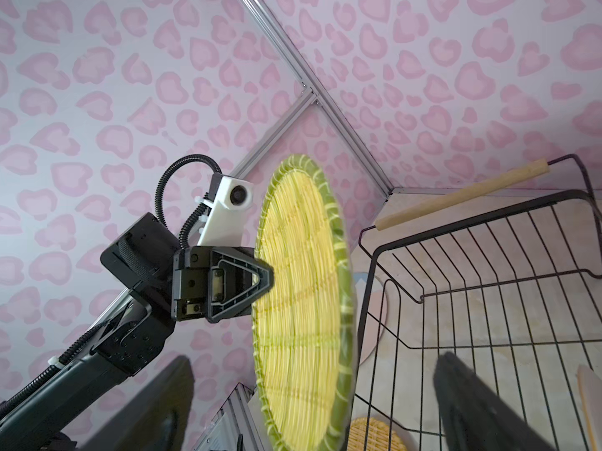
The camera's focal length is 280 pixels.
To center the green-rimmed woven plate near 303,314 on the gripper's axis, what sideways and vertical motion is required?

Left: 3 millimetres, down: 66 millimetres.

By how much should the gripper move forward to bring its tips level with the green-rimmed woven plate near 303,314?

87 millimetres.

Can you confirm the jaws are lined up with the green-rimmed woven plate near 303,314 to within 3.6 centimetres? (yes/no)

No.

